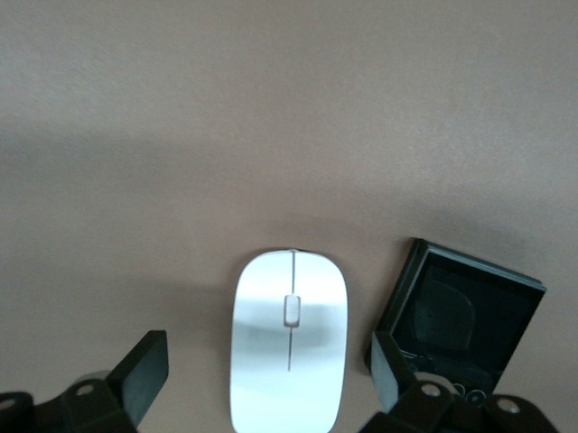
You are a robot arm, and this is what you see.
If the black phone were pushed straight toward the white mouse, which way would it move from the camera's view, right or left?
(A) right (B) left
B
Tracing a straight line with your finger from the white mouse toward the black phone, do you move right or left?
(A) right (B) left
A
